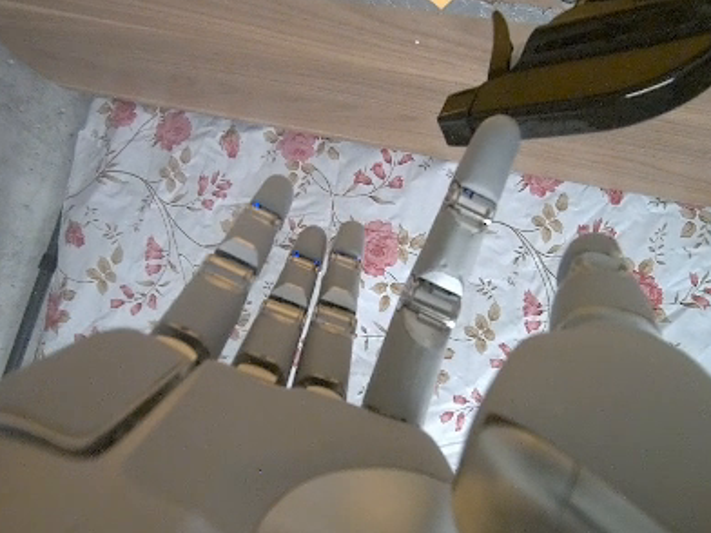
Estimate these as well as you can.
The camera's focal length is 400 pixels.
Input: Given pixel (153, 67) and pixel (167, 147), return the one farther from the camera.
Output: Pixel (167, 147).
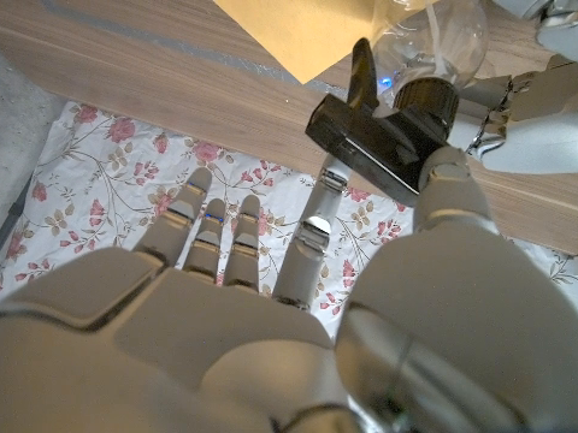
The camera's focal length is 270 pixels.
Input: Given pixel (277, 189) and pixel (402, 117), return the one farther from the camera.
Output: Pixel (277, 189).
